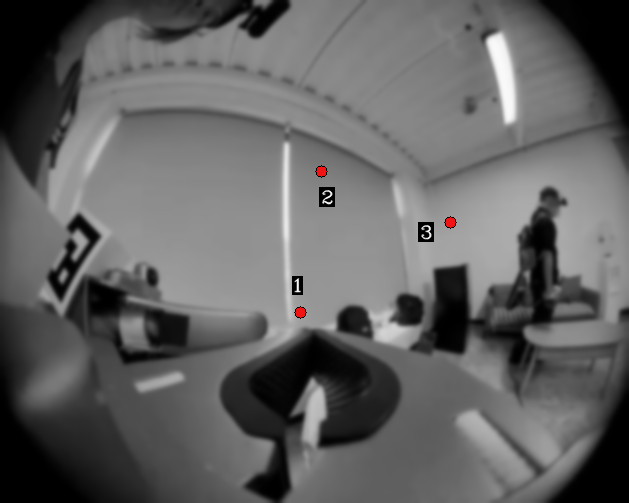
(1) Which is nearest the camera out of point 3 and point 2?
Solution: point 2
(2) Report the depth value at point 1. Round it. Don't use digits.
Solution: forty-three inches
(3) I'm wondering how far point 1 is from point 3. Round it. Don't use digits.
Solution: one hundred nineteen inches
